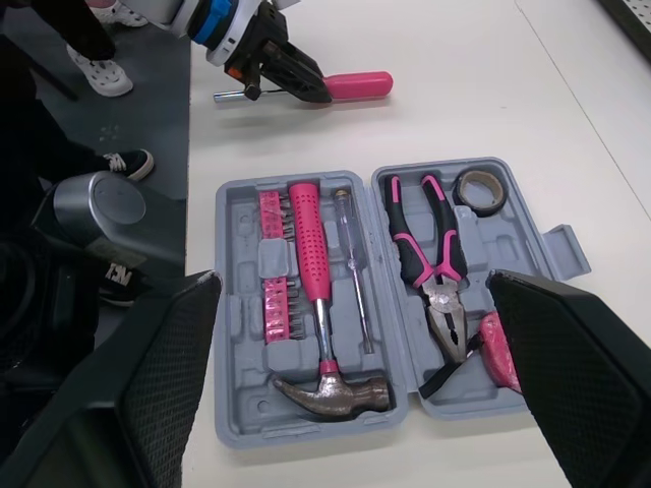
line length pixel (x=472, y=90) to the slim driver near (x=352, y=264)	24.0cm
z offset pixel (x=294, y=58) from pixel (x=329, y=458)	10.8cm
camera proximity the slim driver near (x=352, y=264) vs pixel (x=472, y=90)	the slim driver near (x=352, y=264)
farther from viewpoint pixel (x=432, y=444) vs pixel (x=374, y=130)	pixel (x=374, y=130)
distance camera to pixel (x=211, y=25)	31.8cm
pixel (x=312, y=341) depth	26.8cm
